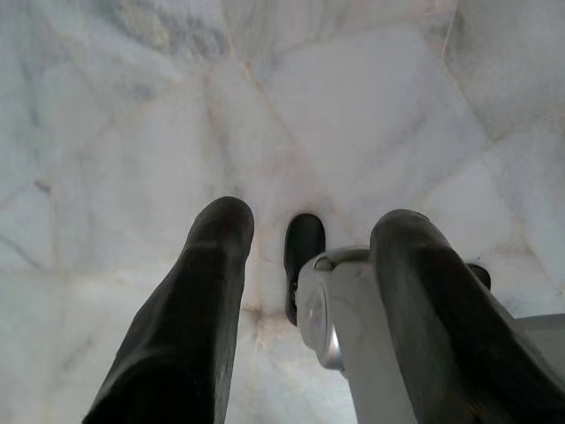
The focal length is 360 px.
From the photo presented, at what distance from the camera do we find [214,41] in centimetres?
62.0

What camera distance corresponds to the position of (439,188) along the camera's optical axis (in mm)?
624

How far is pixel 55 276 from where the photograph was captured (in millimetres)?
653

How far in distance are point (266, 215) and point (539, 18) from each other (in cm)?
57.6

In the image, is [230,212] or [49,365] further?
[49,365]

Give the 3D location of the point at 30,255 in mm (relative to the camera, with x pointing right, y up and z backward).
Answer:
(-463, -79, -654)

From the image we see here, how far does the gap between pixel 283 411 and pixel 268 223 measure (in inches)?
13.45

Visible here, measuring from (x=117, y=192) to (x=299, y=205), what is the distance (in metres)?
0.33

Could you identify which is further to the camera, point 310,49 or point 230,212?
point 310,49

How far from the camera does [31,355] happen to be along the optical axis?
26.14 inches

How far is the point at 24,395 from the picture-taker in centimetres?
67.0

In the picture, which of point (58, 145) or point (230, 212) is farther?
point (58, 145)

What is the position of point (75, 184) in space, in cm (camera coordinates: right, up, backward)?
(-37.5, 5.1, -64.4)

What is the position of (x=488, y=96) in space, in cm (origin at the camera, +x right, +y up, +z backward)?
(35.5, 20.0, -61.4)

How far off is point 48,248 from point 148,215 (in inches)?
7.82

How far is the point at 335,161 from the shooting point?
624mm

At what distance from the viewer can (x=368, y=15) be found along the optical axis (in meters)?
0.61

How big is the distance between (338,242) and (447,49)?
382mm

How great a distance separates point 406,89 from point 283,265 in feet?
1.22

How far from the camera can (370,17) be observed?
61.1 cm

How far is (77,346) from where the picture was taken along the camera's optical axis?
2.158ft
